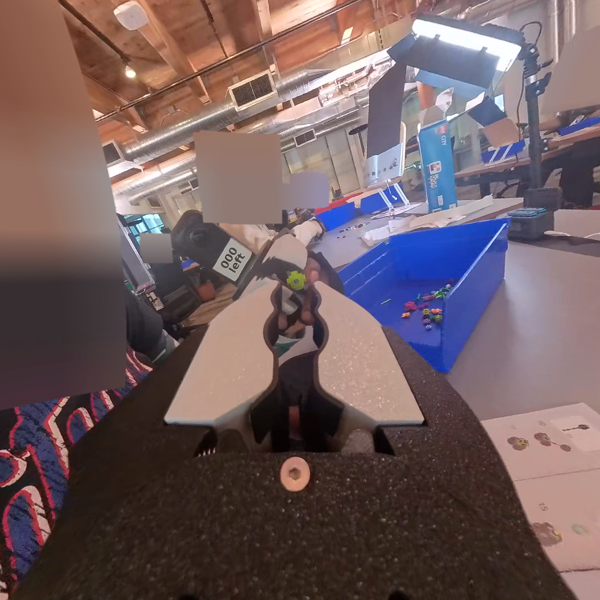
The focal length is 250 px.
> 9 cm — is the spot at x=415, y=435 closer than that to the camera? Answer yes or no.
Yes
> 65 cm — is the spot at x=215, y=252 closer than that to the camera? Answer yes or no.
Yes
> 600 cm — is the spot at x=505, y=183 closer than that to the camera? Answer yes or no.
Yes
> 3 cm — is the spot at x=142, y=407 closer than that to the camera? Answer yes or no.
No
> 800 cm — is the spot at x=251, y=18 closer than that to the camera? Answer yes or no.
Yes
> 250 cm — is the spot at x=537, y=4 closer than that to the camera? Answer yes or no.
No
